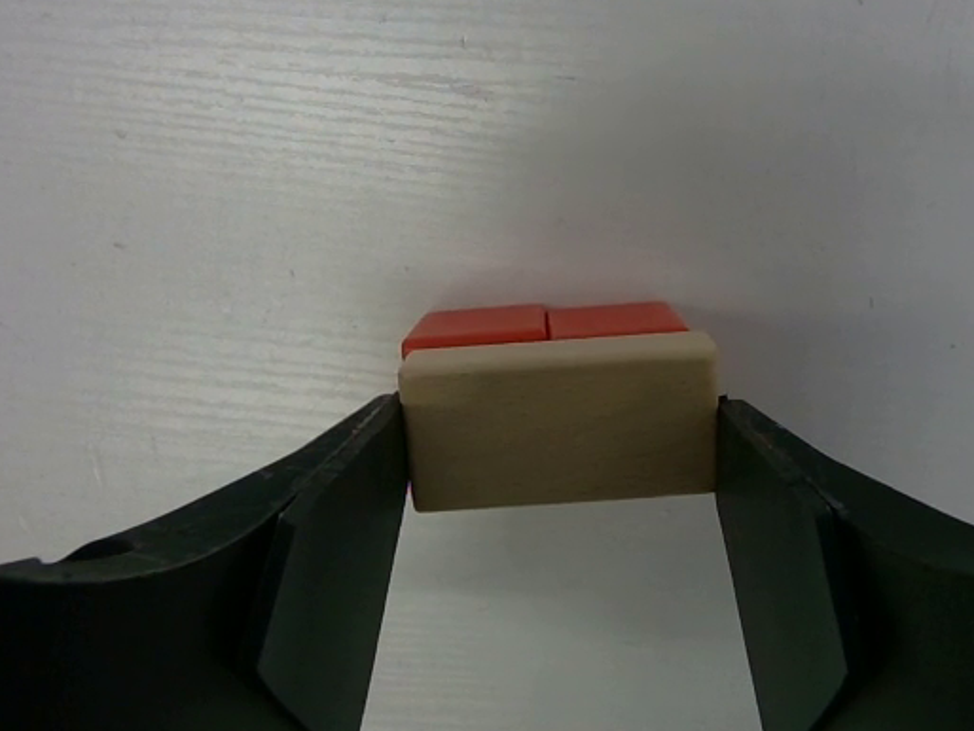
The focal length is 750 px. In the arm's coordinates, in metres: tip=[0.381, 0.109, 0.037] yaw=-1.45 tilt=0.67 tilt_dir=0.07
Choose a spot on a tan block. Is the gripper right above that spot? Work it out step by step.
Tan block: at (561, 444)
Where the gripper would land: (558, 413)
Error right in the picture ≈ 0.001 m
Error up in the picture ≈ -0.003 m
Picture right, in the arm's axes = (cos(yaw), sin(yaw)) = (cos(-1.45), sin(-1.45)) = (0.121, -0.993)
Picture up, in the arm's axes = (-sin(yaw), cos(yaw)) = (0.993, 0.121)
Move = error right * picture right + error up * picture up = 0.001 * (0.121, -0.993) + (-0.003) * (0.993, 0.121) = (-0.003, -0.001) m
Goal = tip + move = (0.381, 0.109) + (-0.003, -0.001) = (0.378, 0.108) m
Distance to move = sqrt((-0.003)^2 + (-0.001)^2) = 0.003 m
Lined up (within 0.02 m)? 0.003 < 0.02, so yes
